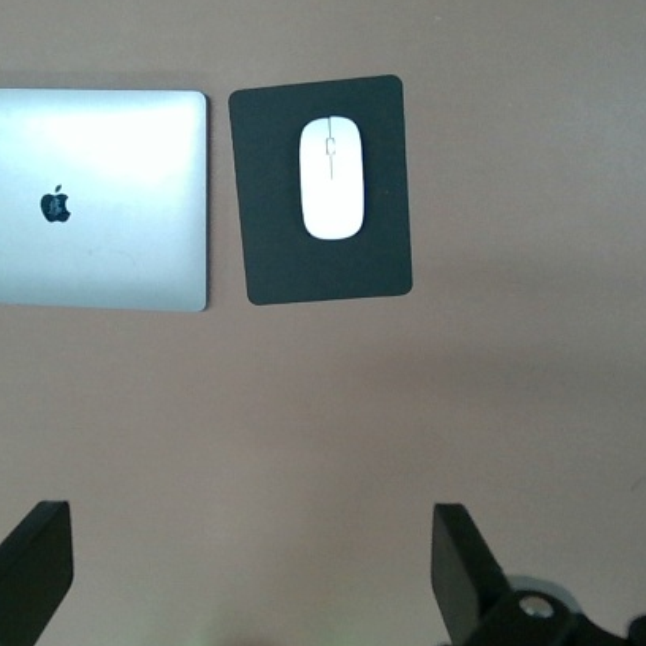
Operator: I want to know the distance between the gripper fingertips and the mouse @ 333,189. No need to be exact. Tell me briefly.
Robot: About 443 millimetres straight-line.
